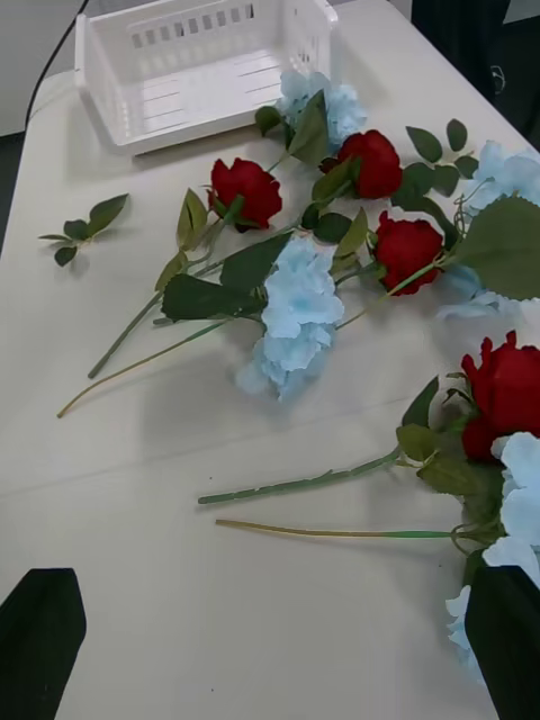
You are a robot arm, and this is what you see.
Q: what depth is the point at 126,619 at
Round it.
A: approx. 34 centimetres
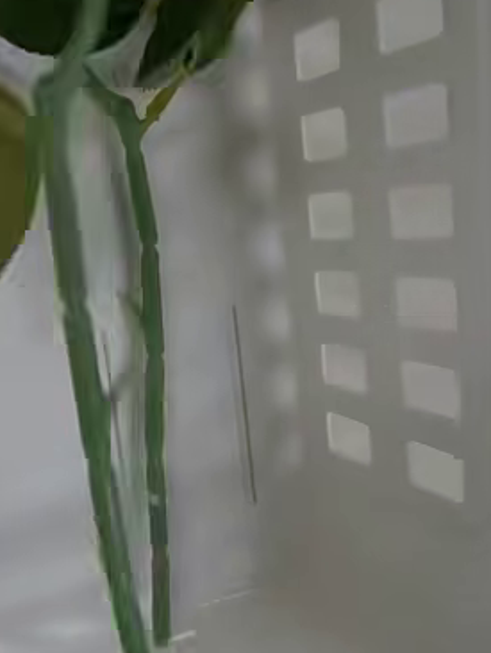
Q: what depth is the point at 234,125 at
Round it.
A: approx. 23 centimetres
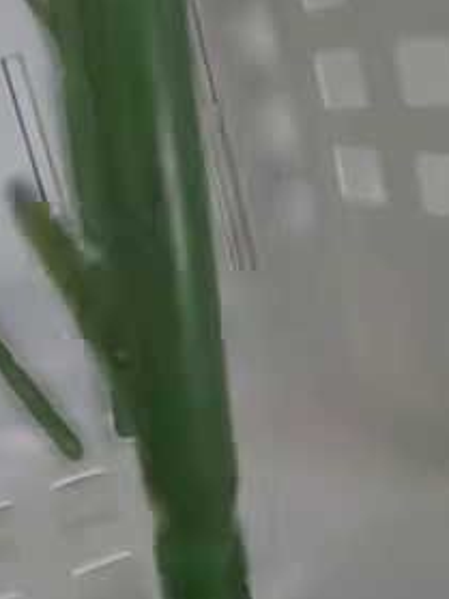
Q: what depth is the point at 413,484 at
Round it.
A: approx. 20 centimetres
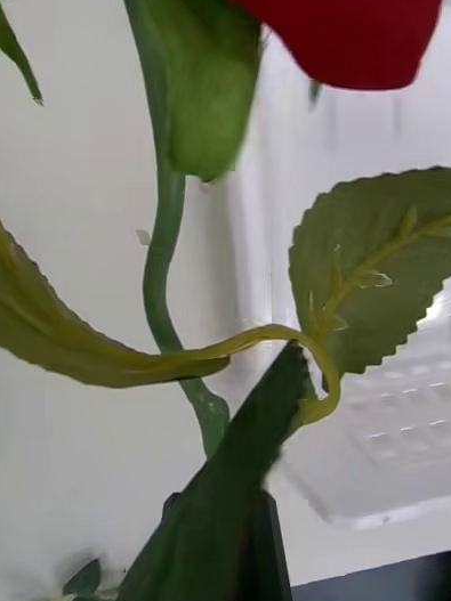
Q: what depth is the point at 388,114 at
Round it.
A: approx. 31 centimetres
